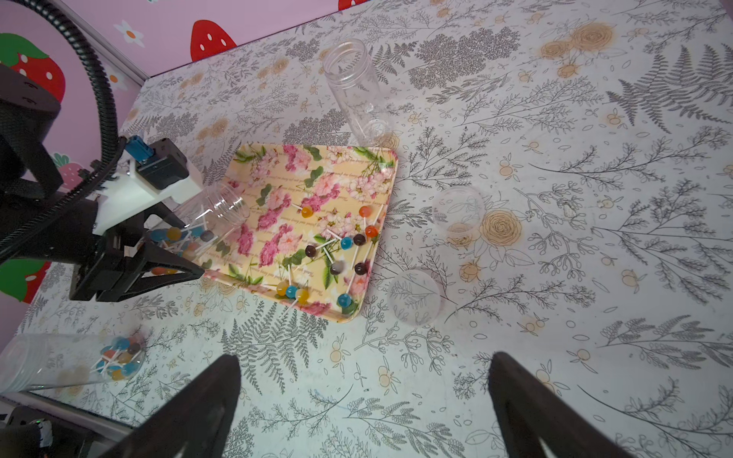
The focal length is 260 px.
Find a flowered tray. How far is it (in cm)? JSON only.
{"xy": [283, 177], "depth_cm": 40.6}
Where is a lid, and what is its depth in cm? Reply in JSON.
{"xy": [413, 291], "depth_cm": 28.1}
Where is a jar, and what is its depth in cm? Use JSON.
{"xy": [349, 72], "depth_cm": 27.1}
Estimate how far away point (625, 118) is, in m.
0.276
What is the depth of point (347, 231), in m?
0.331
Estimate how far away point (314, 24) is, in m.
0.552
